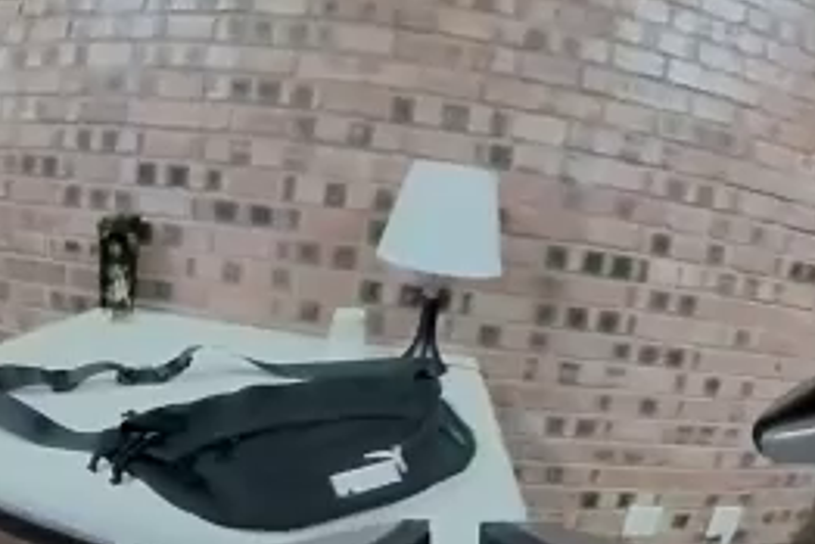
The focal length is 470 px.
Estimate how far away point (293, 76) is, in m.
0.828
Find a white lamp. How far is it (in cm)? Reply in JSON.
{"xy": [440, 219], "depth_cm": 71.9}
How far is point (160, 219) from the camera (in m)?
0.867
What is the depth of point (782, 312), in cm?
97.3
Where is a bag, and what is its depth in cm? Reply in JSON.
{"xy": [287, 442], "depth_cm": 44.3}
